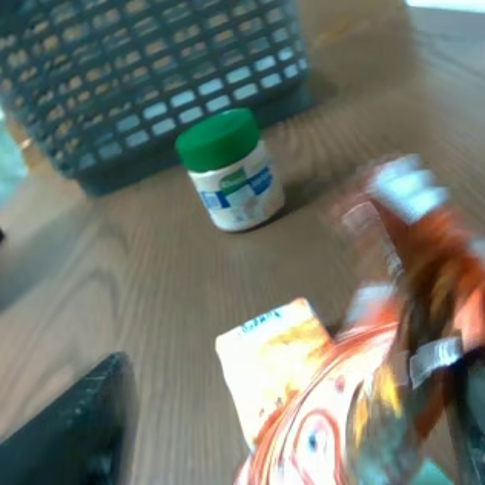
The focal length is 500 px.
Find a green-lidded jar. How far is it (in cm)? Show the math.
Location: (223, 152)
Opposite edges: (196, 189), (267, 153)
Size in the image = √((267 - 196)² + (189 - 153)²) = 80 px
True size ≈ 6.2 cm
Distance from the camera = focal length · true size / size in the image = 500 · 6.2 / 80 = 38.8 cm
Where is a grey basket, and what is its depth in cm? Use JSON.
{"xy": [123, 31], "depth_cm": 53.5}
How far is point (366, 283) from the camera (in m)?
0.298
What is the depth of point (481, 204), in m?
0.319
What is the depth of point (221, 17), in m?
0.543
